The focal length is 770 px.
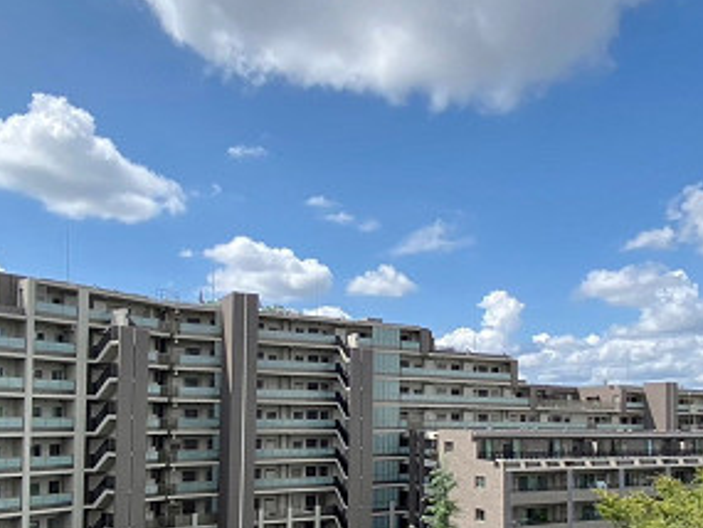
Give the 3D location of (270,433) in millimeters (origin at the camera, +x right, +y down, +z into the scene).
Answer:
(-5544, 11645, 53062)

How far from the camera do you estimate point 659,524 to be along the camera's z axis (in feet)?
86.6

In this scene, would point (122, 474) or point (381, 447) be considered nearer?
point (122, 474)

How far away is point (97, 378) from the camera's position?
46.4 metres

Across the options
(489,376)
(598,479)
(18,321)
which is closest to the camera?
(18,321)

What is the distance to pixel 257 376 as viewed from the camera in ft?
175

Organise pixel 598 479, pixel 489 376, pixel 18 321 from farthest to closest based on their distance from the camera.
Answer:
pixel 489 376, pixel 598 479, pixel 18 321

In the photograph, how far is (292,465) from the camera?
177ft

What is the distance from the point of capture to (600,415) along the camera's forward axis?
2764 inches

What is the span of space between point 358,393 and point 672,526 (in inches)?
1297

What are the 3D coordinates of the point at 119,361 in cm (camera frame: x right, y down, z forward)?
(-1358, 577, 4559)

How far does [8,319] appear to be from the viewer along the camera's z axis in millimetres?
42457

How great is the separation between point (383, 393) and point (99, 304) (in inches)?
863

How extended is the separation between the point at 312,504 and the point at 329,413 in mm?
6421

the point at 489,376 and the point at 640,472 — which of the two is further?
the point at 489,376

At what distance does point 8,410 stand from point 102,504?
25.4 ft

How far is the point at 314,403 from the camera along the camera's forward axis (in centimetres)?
5535

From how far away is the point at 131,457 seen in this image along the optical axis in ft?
150

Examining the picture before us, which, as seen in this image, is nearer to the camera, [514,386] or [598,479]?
[598,479]

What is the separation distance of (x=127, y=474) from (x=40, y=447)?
5.04m

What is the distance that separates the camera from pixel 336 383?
56.5 metres

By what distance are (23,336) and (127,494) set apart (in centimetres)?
1089

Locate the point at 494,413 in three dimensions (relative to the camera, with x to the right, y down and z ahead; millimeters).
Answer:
(12057, 12607, 64410)
